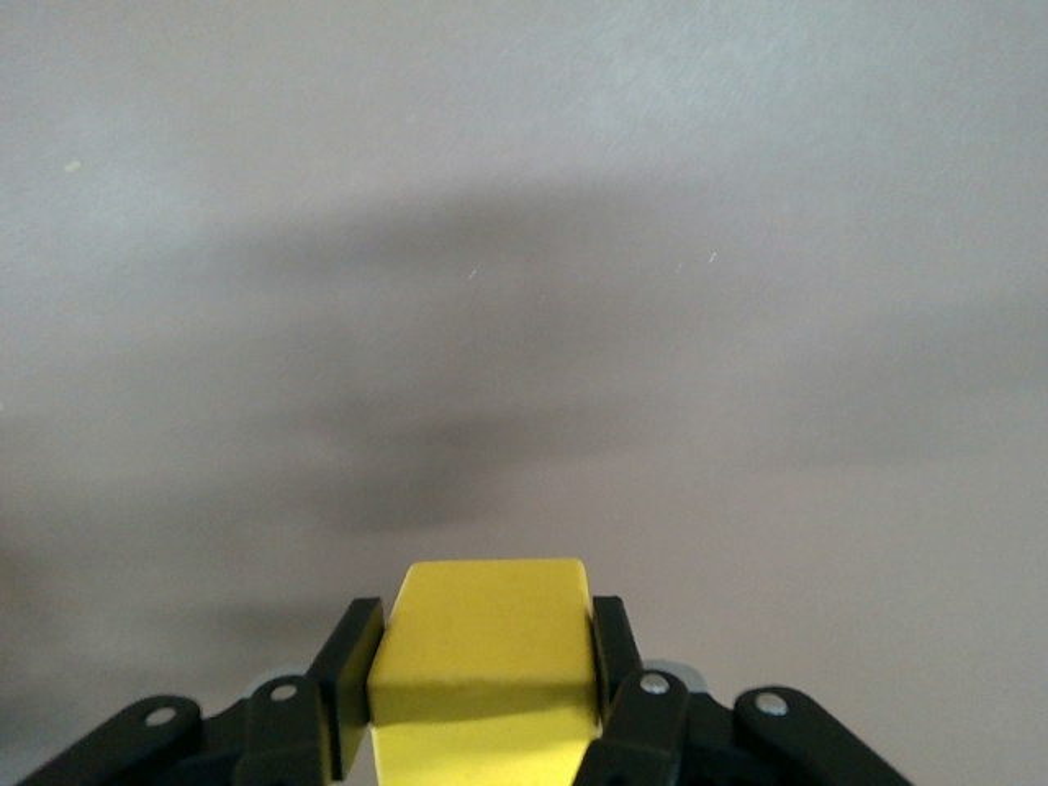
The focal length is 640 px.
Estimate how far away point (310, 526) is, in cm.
37.1
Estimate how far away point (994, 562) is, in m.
0.34
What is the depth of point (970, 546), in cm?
34.1
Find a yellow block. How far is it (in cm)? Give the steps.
Pixel: (480, 665)
Endpoints: (369, 672), (598, 672)
Apparent size = 598 − 369 = 229 px
Physical size ≈ 4.7 cm
Distance from the camera = focal length × physical size / apparent size = 640 × 4.7 / 229 = 13.1 cm
